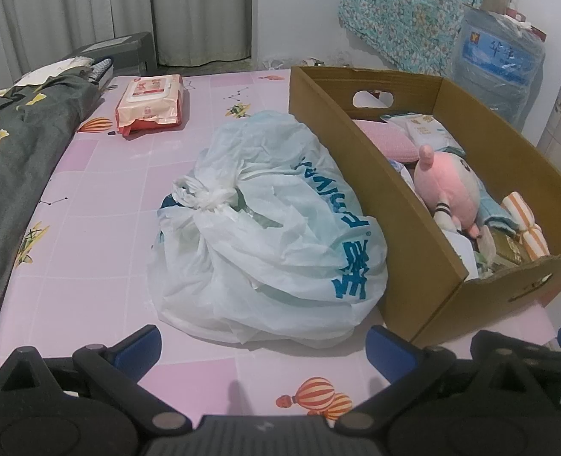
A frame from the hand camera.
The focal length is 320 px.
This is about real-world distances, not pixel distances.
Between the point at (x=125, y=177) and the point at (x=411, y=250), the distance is 371 millimetres.
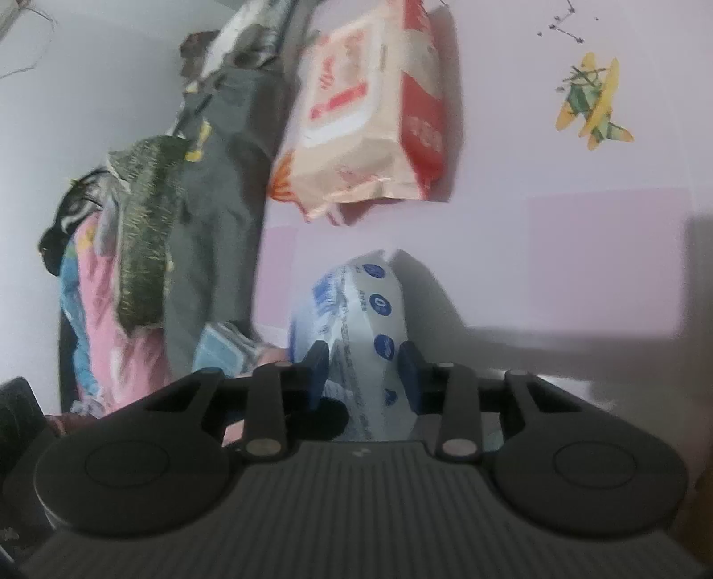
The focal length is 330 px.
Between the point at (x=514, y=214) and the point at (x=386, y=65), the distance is 123 millimetres.
